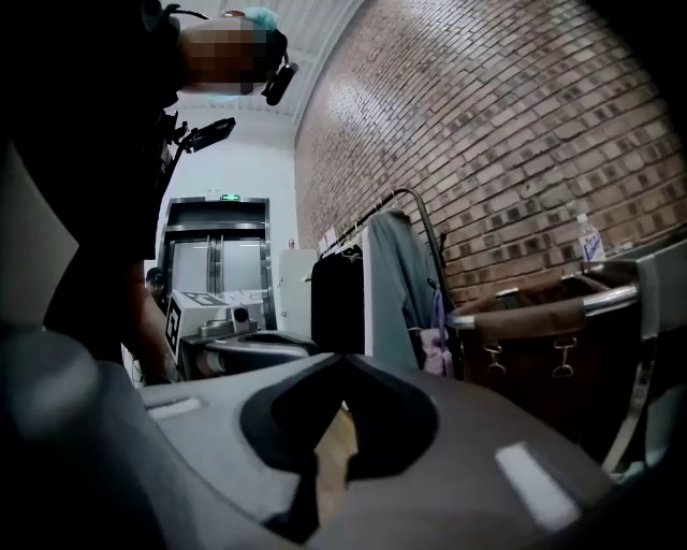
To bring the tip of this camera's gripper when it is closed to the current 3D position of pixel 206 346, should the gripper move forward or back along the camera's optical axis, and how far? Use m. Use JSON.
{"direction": "forward", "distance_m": 0.025}

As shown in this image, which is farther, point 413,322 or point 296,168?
point 296,168

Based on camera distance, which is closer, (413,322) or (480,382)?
(480,382)

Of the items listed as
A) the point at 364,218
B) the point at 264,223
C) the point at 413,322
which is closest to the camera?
the point at 413,322

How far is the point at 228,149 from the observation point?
2.626 m

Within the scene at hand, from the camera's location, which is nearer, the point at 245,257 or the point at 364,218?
the point at 364,218

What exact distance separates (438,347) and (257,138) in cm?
489.1

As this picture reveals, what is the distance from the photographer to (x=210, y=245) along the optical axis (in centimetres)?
229.8

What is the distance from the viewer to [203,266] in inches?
86.08

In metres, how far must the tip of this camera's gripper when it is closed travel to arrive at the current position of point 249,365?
0.084

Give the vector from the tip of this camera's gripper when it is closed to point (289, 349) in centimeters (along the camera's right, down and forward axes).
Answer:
(-4.0, 1.0, 1.8)

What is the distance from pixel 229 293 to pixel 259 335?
9.063ft

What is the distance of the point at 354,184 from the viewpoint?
1.238m

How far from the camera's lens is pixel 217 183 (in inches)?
96.04

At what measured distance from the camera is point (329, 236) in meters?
1.714

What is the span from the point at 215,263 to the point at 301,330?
193.9cm

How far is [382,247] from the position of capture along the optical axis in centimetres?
42.0

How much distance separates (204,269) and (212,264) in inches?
5.78

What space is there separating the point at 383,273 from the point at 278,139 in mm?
4581

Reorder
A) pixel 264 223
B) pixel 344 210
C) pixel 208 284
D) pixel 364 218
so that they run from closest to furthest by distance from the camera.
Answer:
1. pixel 364 218
2. pixel 344 210
3. pixel 208 284
4. pixel 264 223

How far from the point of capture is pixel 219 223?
239.2 centimetres

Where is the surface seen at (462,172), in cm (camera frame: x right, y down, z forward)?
(49.2, -43.2, 53.9)

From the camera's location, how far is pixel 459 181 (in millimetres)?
557

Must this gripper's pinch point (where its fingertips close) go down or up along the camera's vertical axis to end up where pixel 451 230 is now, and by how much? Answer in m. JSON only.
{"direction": "up", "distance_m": 0.243}

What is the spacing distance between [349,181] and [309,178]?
1.241 metres

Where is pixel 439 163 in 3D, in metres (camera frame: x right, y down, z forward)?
(0.440, -0.521, 0.621)

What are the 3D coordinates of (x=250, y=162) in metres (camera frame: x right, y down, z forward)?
(-2.024, -2.357, 2.760)
